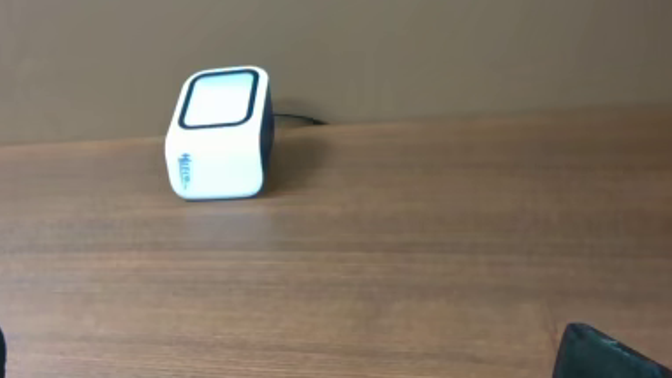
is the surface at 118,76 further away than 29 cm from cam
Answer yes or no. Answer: yes
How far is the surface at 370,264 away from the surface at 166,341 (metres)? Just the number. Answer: 0.151
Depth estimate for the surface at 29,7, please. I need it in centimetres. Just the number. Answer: 60.1
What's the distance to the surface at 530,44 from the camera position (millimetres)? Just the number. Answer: 583
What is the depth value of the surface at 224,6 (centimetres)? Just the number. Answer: 58.6
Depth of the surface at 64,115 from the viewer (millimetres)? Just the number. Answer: 670
